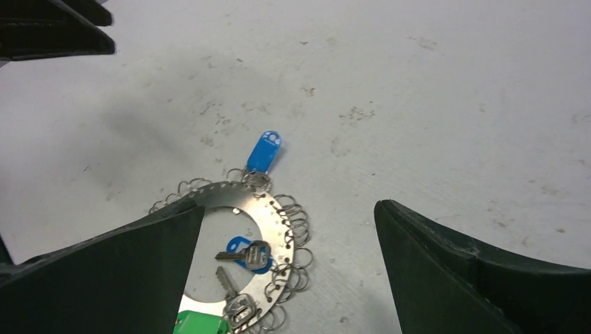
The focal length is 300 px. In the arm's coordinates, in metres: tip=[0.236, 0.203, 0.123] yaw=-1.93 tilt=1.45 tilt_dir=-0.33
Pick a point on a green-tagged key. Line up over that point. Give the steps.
Green-tagged key: pixel (200, 320)
Where the gripper would land: (317, 268)
Gap right in the image ≈ -0.092 m
Gap up in the image ≈ -0.039 m
Image right, in the arm's axes = (cos(yaw), sin(yaw)) = (cos(-1.93), sin(-1.93)) = (-0.352, -0.936)
Image up, in the arm's axes = (-sin(yaw), cos(yaw)) = (0.936, -0.352)
Move = gap right × image right + gap up × image up = -0.092 × (-0.352, -0.936) + (-0.039) × (0.936, -0.352) = (-0.004, 0.100) m
New position = tip + move = (0.236, 0.203) + (-0.004, 0.100) = (0.232, 0.303) m
Distance to move = √((-0.004)² + 0.100²) = 0.100 m
Lined up already (within 0.02 m)? 0.100 ≥ 0.02, so no
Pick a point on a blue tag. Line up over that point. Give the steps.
Blue tag: pixel (267, 146)
Where the gripper would land: (317, 268)
Gap right in the image ≈ -0.043 m
Gap up in the image ≈ 0.120 m
Image right, in the arm's axes = (cos(yaw), sin(yaw)) = (cos(-1.93), sin(-1.93)) = (-0.352, -0.936)
Image up, in the arm's axes = (-sin(yaw), cos(yaw)) = (0.936, -0.352)
Move = gap right × image right + gap up × image up = -0.043 × (-0.352, -0.936) + 0.120 × (0.936, -0.352) = (0.127, -0.002) m
New position = tip + move = (0.236, 0.203) + (0.127, -0.002) = (0.363, 0.201) m
Distance to move = √(0.127² + (-0.002)²) = 0.127 m
Lined up already (within 0.02 m)? 0.127 ≥ 0.02, so no
